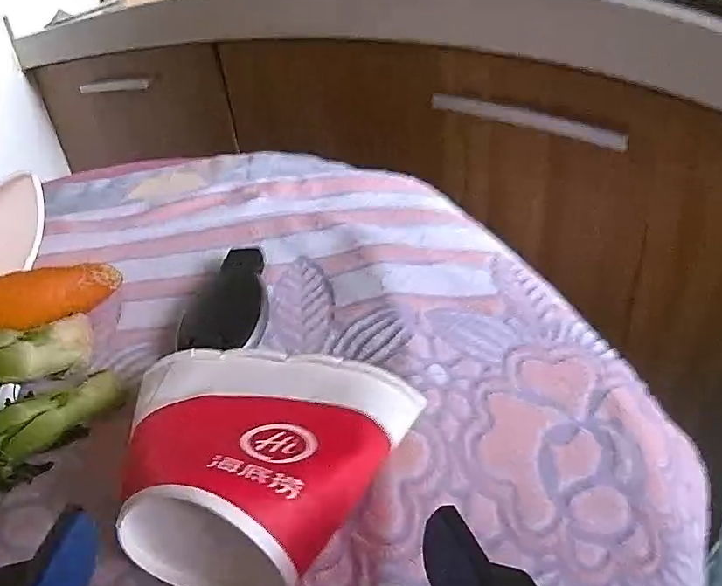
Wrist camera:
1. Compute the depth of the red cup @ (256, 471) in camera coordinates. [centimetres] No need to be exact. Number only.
13
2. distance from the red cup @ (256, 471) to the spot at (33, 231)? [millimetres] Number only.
228
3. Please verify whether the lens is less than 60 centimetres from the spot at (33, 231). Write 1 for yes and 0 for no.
1
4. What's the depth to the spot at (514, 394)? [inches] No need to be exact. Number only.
7
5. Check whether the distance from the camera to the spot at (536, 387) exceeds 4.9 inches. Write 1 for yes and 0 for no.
1
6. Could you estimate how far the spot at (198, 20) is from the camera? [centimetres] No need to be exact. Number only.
44
